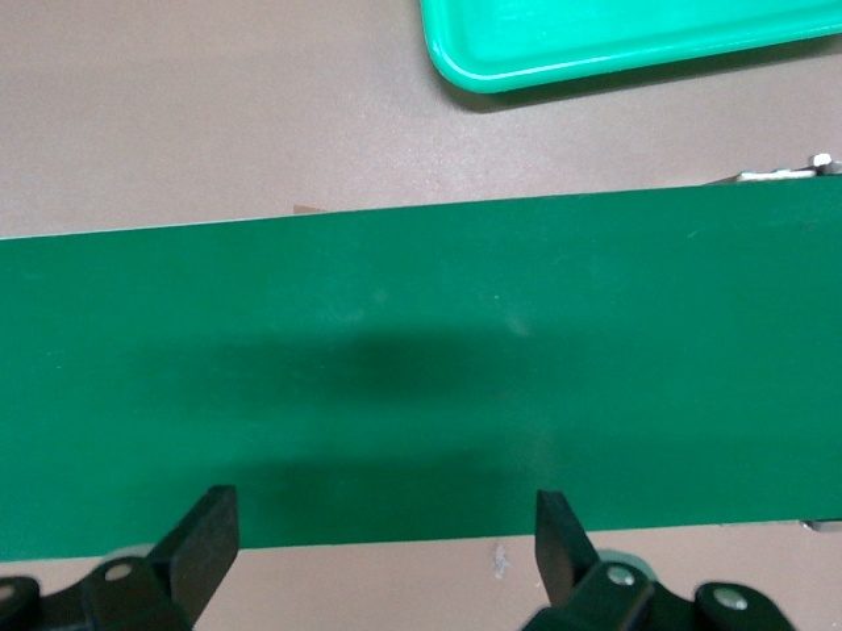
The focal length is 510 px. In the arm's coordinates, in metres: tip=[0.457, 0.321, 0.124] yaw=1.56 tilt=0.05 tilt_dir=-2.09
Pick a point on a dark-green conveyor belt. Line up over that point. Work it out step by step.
Dark-green conveyor belt: pixel (421, 381)
Where the gripper would land: (403, 442)
Offset right in the image ≈ 0.008 m
Offset up in the image ≈ 0.026 m
Image right, in the arm's axes = (cos(yaw), sin(yaw)) = (cos(1.56), sin(1.56)) = (0.011, 1.000)
Image up, in the arm's axes = (-sin(yaw), cos(yaw)) = (-1.000, 0.011)
Move = offset right × image right + offset up × image up = 0.008 × (0.011, 1.000) + 0.026 × (-1.000, 0.011) = (-0.026, 0.008) m
Target = tip + move = (0.457, 0.321) + (-0.026, 0.008) = (0.431, 0.329) m
Length of the move = √((-0.026)² + 0.008²) = 0.027 m
Lined up already (within 0.02 m)? 0.027 ≥ 0.02, so no
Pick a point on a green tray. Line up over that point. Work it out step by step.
Green tray: pixel (619, 40)
Where the gripper would land: (403, 442)
Offset right in the image ≈ 0.111 m
Offset up in the image ≈ 0.193 m
Image right, in the arm's axes = (cos(yaw), sin(yaw)) = (cos(1.56), sin(1.56)) = (0.011, 1.000)
Image up, in the arm's axes = (-sin(yaw), cos(yaw)) = (-1.000, 0.011)
Move = offset right × image right + offset up × image up = 0.111 × (0.011, 1.000) + 0.193 × (-1.000, 0.011) = (-0.192, 0.113) m
Target = tip + move = (0.457, 0.321) + (-0.192, 0.113) = (0.265, 0.434) m
Length of the move = √((-0.192)² + 0.113²) = 0.223 m
Lined up already (within 0.02 m)? 0.223 ≥ 0.02, so no
